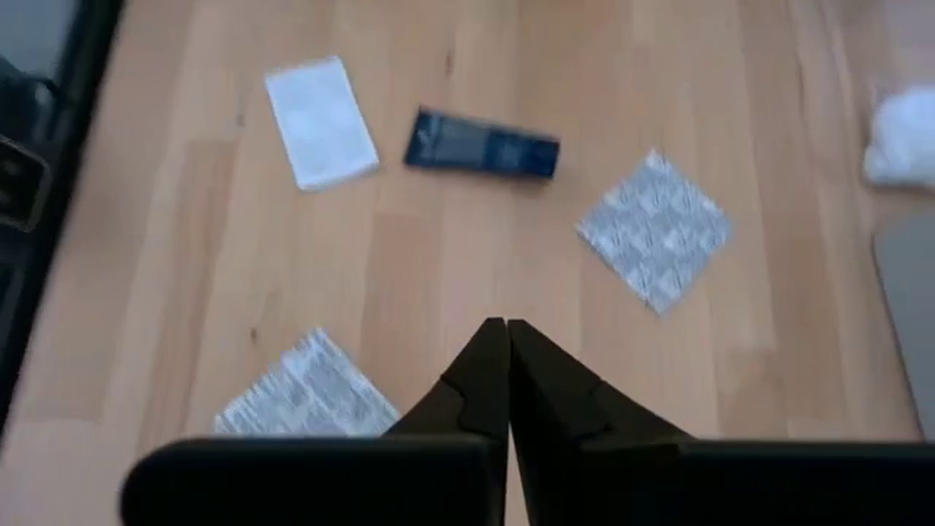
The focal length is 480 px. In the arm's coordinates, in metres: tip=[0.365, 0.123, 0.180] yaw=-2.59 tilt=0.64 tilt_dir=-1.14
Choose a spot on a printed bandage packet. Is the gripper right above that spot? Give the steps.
Printed bandage packet: pixel (313, 399)
Going straight down, the gripper lands at: (454, 375)
Gap right in the picture ≈ -0.084 m
Gap up in the picture ≈ -0.015 m
Picture right, in the arm's axes = (cos(yaw), sin(yaw)) = (cos(-2.59), sin(-2.59)) = (-0.852, -0.524)
Picture up, in the arm's axes = (-sin(yaw), cos(yaw)) = (0.524, -0.852)
Move = gap right × picture right + gap up × picture up = -0.084 × (-0.852, -0.524) + (-0.015) × (0.524, -0.852) = (0.064, 0.057) m
New position = tip + move = (0.365, 0.123) + (0.064, 0.057) = (0.429, 0.180) m
Length of the move = √(0.064² + 0.057²) = 0.086 m
Lined up (within 0.02 m)? 0.086 ≥ 0.02, so no
